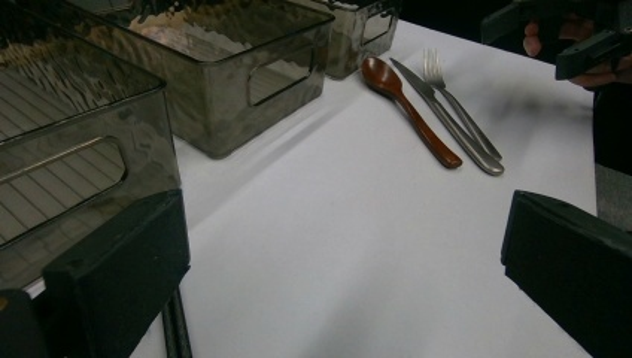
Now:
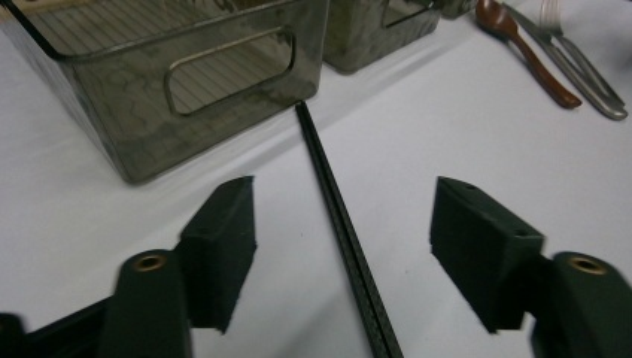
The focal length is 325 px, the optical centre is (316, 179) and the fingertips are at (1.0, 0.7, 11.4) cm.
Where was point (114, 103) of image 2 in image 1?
out of view
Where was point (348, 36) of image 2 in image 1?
[208, 122]
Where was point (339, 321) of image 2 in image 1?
out of view
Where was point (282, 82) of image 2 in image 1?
[122, 190]
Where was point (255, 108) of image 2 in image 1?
[97, 219]
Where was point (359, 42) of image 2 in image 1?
[225, 126]
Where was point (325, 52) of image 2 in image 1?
[191, 137]
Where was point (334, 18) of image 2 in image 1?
[189, 100]
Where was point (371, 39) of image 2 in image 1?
[240, 119]
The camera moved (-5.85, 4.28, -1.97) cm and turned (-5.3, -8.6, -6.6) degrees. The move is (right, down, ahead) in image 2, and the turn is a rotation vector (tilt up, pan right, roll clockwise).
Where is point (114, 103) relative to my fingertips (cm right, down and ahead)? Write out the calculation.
Match in image 1: out of view, so can't triangulate
Estimated depth ≈ 14.4 cm
Right of the camera ≈ -9.1 cm
Down from the camera ≈ -3.4 cm
From the fingertips = (right, down, depth) - fingertips = (-9.1, -3.4, 14.4) - (1.0, 0.7, 11.4) = (-10.1, -4.1, 3.0) cm
Would the fingertips close on that exact spot? no
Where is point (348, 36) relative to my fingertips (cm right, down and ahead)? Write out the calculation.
Match in image 1: (208, 122)
Lens distortion: small
Without the rotation = (208, 122) rotated by (5.3, 8.6, 6.6) degrees = (267, 84)
Shift in x = 267 - 348 = -81 px
Pixels from centre = 267 - 316 = -49 px
Depth = (focal length * move right - pixels from centre * move ahead) / shift = (325 * (-5.85) - (-49) * (-1.97)) / (-81) = (-1901.25 - 96.53) / (-81) = -1997.78 / (-81) = 24.7 cm
Right of the camera = (x - centre x) * depth / focal length = (348 - 316) * 24.7 / 325 = 2.4 cm
Down from the camera = (y - centre y) * depth / focal length = (36 - 179) * 24.7 / 325 = -10.9 cm
From the fingertips = (right, down, depth) - fingertips = (2.4, -10.9, 24.7) - (1.0, 0.7, 11.4) = (1.4, -11.6, 13.3) cm
Would the fingertips close on that exact spot? no
